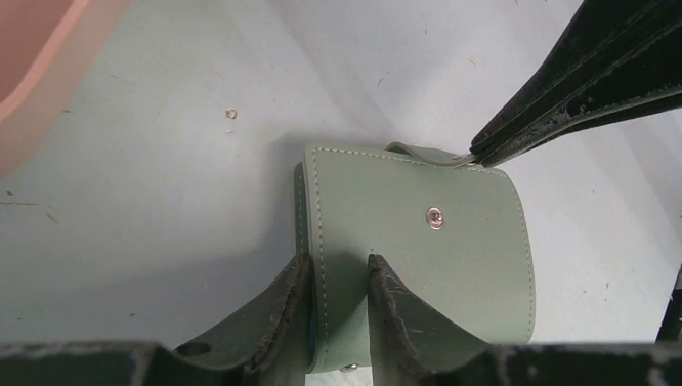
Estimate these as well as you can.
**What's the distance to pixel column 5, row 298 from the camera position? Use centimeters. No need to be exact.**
11 cm

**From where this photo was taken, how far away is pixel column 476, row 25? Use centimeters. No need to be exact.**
25 cm

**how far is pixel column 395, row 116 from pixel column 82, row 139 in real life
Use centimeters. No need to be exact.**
12 cm

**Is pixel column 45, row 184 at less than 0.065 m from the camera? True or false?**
false

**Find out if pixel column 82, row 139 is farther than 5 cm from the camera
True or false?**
true

